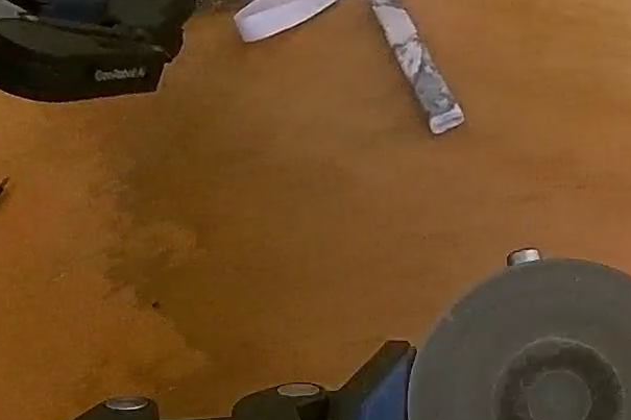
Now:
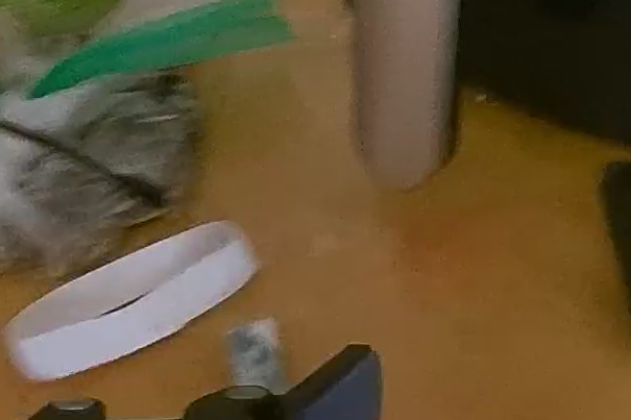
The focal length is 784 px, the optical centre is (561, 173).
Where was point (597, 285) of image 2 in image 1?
out of view
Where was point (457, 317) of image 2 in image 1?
out of view
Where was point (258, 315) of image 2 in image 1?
out of view
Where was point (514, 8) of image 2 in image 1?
out of view
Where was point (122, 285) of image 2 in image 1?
out of view
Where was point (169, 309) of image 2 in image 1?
out of view
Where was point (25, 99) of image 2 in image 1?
out of view
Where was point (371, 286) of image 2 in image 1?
out of view
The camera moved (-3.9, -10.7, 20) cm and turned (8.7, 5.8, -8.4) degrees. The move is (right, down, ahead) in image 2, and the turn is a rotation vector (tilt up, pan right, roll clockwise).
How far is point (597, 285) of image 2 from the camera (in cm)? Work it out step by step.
Match in image 1: out of view, so can't triangulate
Depth by eye ≈ 25.3 cm
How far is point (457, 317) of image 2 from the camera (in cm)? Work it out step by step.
Match in image 1: out of view, so can't triangulate
Depth by eye ≈ 24.2 cm
